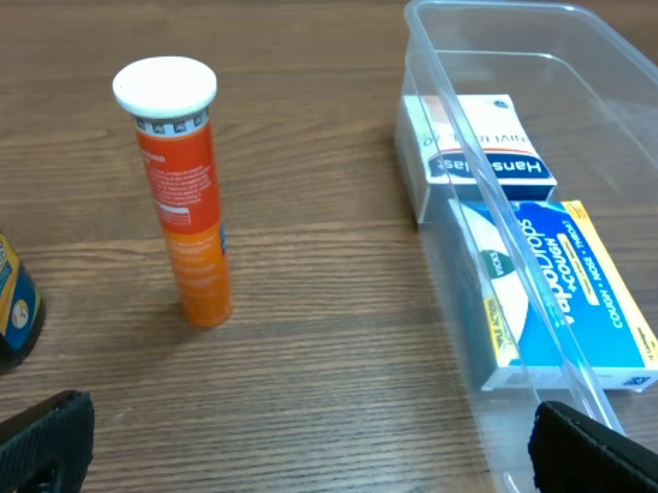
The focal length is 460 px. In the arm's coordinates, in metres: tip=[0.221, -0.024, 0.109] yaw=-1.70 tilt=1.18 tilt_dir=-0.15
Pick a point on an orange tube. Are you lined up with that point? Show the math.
Orange tube: at (163, 91)
Going straight down, the gripper lands: below the image
Error right in the image: about -0.050 m
Error up in the image: about 0.103 m
Image right, in the arm's axes = (cos(yaw), sin(yaw)) = (cos(-1.70), sin(-1.70)) = (-0.129, -0.992)
Image up, in the arm's axes = (-sin(yaw), cos(yaw)) = (0.992, -0.129)
Move = error right * image right + error up * image up = -0.050 * (-0.129, -0.992) + 0.103 * (0.992, -0.129) = (0.109, 0.036) m
Target = tip + move = (0.221, -0.024) + (0.109, 0.036) = (0.330, 0.012) m
Length of the move = sqrt(0.109^2 + 0.036^2) = 0.115 m
Lined up (within 0.02 m)? 0.115 >= 0.02, so no
